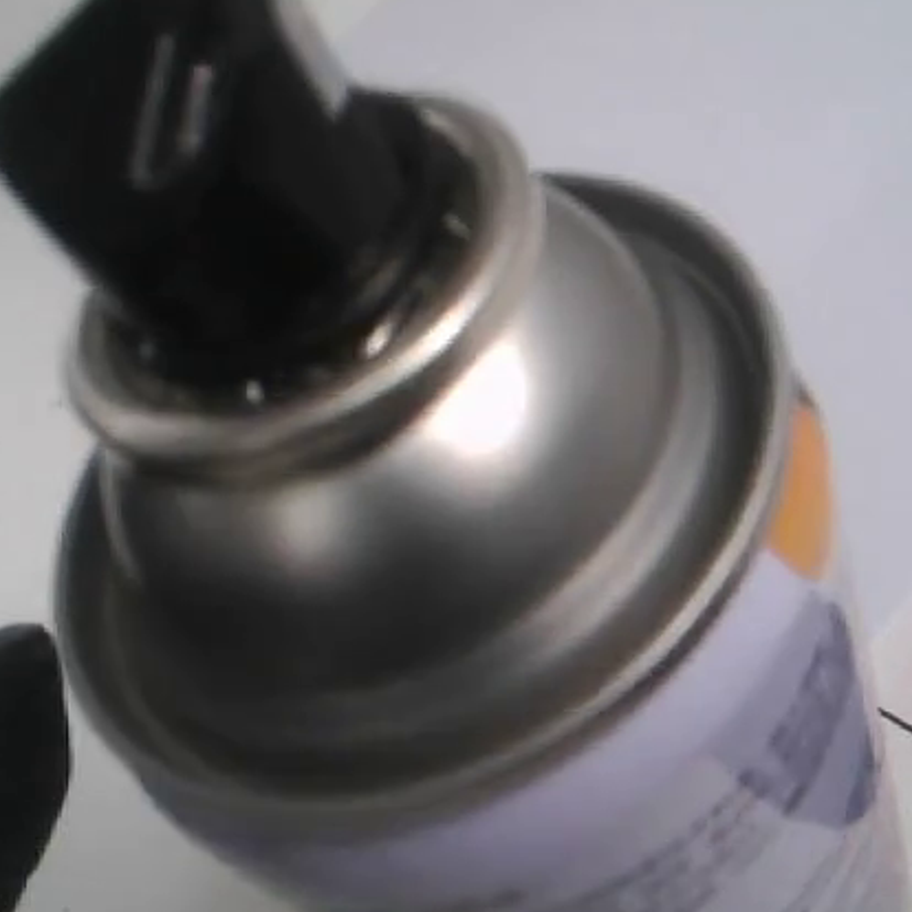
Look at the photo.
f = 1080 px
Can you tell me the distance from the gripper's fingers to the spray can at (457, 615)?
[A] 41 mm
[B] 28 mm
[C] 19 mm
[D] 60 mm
D
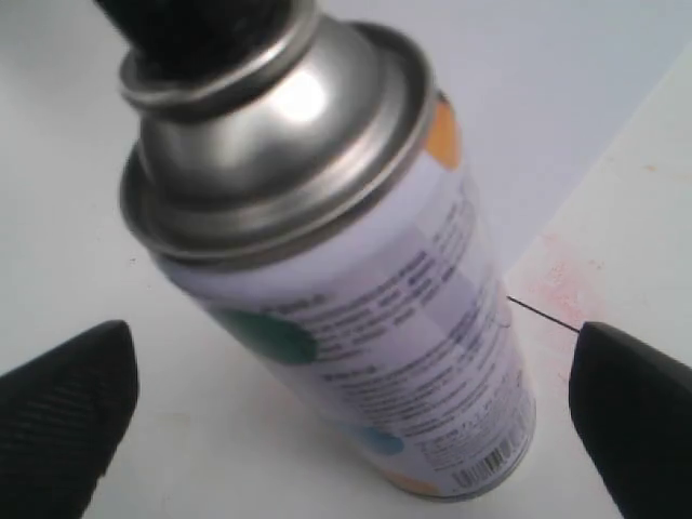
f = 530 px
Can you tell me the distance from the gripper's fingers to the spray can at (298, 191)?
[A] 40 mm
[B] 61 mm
B
